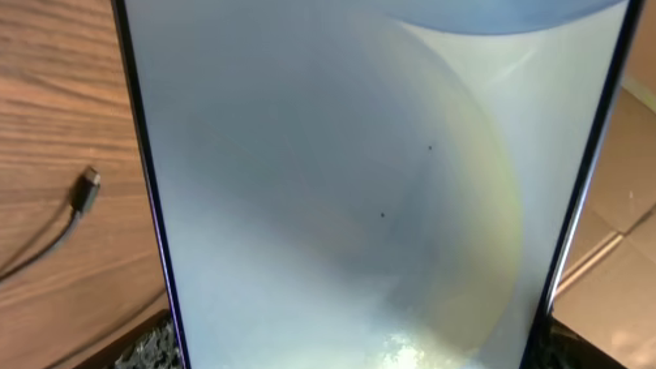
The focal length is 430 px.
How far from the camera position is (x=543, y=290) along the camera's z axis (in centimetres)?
7.8

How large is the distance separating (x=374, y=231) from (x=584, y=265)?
3.115 ft

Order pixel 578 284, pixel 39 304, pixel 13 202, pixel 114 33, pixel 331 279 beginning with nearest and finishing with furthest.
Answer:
pixel 331 279 < pixel 114 33 < pixel 13 202 < pixel 39 304 < pixel 578 284

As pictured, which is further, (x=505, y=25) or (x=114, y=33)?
(x=114, y=33)

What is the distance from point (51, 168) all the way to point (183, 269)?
0.21 metres

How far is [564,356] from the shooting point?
7.4 cm

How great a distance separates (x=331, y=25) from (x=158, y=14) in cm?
2.5

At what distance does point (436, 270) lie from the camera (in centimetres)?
7.8

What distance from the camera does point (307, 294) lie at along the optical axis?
8.2 centimetres

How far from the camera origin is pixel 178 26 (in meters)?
0.06

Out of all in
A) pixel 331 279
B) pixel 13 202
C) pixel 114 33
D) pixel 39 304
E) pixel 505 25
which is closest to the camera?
pixel 505 25

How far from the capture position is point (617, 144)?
80.8cm

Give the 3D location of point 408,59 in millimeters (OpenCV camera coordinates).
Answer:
(12, -19, 63)

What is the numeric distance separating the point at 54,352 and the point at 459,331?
45.8 cm

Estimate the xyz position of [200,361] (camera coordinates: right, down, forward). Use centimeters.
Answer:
(-2.7, 3.7, 9.1)

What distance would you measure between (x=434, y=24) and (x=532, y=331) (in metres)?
0.06

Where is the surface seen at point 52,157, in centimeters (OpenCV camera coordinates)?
(-14.8, -1.5, 24.0)

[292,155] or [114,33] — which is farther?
[114,33]

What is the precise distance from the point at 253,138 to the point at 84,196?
0.832ft

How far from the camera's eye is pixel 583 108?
0.06 metres

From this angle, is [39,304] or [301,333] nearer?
[301,333]

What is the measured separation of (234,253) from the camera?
0.260 ft

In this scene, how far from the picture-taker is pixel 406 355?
0.09m
